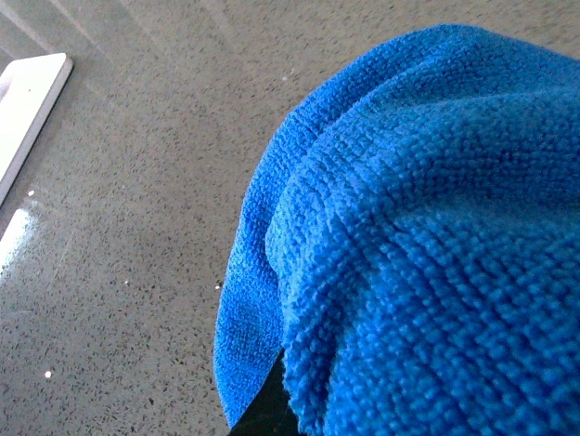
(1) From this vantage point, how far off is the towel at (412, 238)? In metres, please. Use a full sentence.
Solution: From the lens, the towel at (412, 238) is about 0.06 m away.
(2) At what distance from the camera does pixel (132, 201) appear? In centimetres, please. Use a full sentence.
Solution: Measured from the camera, pixel (132, 201) is 28 cm away.
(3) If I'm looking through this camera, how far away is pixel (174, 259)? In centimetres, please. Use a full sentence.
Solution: In this image, the depth of pixel (174, 259) is roughly 24 cm.
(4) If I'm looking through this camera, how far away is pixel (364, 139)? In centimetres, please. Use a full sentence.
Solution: The distance from the camera to pixel (364, 139) is 7 cm.
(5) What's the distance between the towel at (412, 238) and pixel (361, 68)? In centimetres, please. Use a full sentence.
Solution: A straight line from the towel at (412, 238) to pixel (361, 68) would be 5 cm long.
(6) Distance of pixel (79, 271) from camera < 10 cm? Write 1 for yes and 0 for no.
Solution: 0
